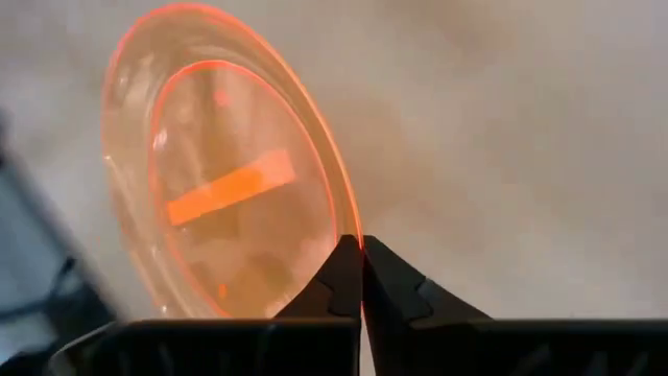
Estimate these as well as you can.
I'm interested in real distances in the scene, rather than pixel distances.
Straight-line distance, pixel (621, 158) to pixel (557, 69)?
They're about 4.6 cm apart.
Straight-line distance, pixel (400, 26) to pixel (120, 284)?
They're about 29.7 cm apart.
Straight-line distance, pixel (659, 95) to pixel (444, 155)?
They're about 8.5 cm apart.
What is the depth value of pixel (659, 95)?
Roughly 13.4 cm from the viewpoint.
